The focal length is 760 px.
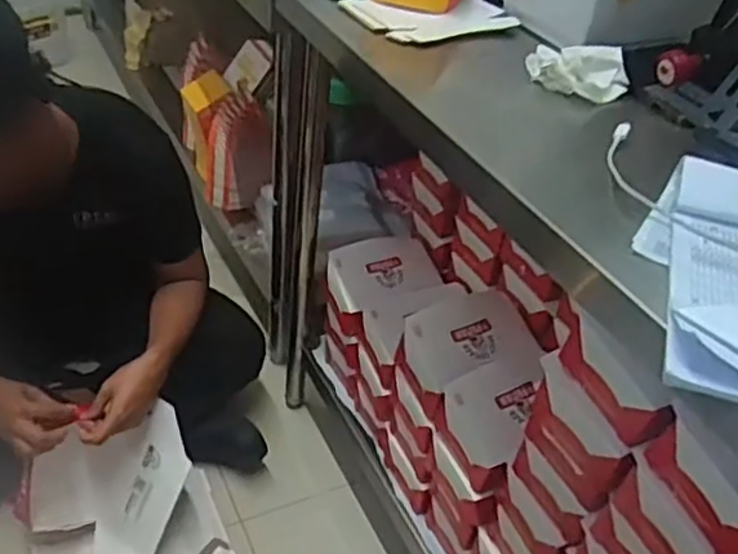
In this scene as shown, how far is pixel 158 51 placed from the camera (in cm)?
217.3

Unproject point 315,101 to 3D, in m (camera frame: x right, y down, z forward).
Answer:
(-0.078, -0.253, 1.090)

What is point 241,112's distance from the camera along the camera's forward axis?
1.552 metres

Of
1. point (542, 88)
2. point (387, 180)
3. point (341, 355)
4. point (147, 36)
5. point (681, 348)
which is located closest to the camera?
point (681, 348)

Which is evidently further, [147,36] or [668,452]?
[147,36]

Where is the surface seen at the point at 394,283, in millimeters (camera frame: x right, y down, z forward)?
(39, 10, 1210)

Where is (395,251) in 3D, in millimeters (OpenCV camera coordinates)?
(43, -43, 1256)

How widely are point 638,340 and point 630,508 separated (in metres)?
0.219

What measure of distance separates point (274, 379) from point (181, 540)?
371 mm

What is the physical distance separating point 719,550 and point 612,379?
158mm

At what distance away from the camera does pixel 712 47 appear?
34.32 inches

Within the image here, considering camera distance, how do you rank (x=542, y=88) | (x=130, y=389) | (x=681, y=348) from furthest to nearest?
(x=130, y=389)
(x=542, y=88)
(x=681, y=348)

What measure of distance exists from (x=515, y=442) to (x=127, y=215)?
2.392 ft

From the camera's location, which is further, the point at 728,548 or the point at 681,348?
the point at 728,548

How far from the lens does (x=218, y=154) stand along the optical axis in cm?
162.0

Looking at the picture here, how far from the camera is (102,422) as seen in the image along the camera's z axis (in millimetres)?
1082

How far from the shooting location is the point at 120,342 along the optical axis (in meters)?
1.334

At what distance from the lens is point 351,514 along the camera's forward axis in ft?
4.363

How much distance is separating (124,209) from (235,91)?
469 millimetres

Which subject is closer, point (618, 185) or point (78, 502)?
point (618, 185)

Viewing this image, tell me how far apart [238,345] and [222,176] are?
440mm

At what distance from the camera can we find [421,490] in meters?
1.104

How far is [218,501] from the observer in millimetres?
1279
